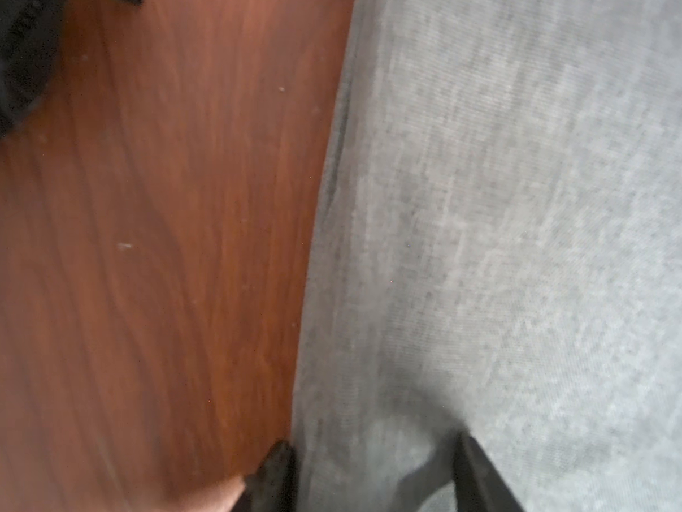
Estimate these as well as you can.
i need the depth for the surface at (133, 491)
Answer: 10.3 centimetres
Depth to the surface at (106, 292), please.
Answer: 9.4 centimetres
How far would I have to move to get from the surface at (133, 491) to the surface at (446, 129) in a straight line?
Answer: 11.0 centimetres
